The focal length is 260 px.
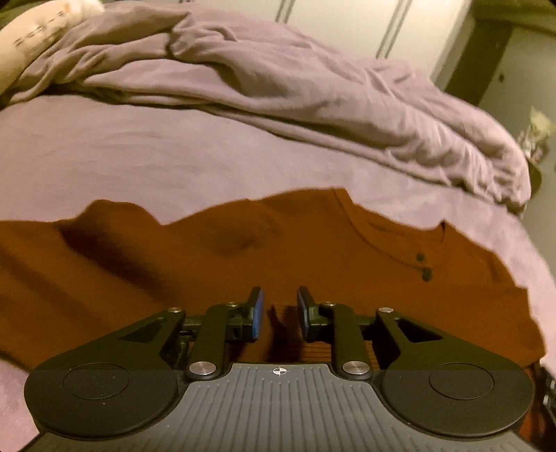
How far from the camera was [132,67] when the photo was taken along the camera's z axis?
371 millimetres

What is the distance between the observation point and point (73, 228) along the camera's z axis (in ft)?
0.49

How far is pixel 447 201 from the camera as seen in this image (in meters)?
0.43

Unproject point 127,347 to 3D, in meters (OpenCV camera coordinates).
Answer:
(-0.046, 0.035, 0.062)

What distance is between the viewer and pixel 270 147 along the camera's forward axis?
36.9 centimetres

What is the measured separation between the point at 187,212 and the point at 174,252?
2.81 inches

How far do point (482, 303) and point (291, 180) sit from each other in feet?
0.96

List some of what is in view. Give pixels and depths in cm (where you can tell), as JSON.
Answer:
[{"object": "plush toy", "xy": [31, 41]}, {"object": "crumpled purple duvet", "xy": [313, 94], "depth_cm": 39.9}, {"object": "rust-brown buttoned cardigan", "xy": [242, 257], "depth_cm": 21.2}]

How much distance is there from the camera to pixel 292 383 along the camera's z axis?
0.06 metres

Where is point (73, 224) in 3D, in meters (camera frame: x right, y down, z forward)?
(-0.155, -0.004, 0.150)

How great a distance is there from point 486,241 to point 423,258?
0.812 ft

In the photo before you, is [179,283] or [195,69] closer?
[179,283]

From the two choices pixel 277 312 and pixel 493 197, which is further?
pixel 493 197

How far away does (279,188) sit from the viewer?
0.997 feet

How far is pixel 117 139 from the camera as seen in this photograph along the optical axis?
0.29 meters

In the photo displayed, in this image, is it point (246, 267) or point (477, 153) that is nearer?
point (246, 267)

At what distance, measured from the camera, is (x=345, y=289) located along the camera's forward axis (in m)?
0.21

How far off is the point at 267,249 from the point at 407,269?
0.15m
